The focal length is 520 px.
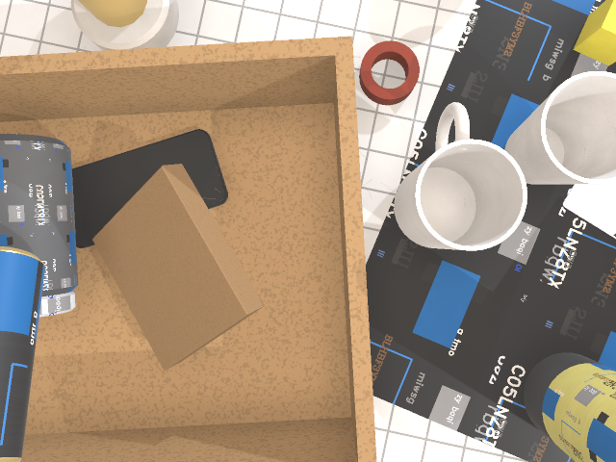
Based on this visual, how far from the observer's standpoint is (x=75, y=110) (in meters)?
0.44

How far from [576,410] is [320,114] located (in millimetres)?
306

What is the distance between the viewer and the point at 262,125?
458mm

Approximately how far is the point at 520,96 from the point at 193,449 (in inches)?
15.79

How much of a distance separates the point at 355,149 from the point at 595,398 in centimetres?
23.6

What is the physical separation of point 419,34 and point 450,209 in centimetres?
15.9

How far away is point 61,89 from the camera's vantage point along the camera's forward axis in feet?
1.26

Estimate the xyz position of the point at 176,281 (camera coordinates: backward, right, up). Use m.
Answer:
(-0.392, -0.099, -0.038)

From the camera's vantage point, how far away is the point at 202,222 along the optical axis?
1.240 ft

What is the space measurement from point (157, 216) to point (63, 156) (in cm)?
9.7

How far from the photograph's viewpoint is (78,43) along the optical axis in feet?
1.54

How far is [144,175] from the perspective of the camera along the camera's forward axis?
17.85 inches

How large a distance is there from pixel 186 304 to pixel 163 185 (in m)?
0.09

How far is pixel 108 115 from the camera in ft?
1.52

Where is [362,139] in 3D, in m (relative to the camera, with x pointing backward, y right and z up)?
(-0.457, 0.048, 0.082)

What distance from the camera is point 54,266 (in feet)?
1.32

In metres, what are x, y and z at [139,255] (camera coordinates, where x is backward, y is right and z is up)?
(-0.409, -0.132, -0.019)

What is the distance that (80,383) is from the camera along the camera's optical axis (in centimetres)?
46.0
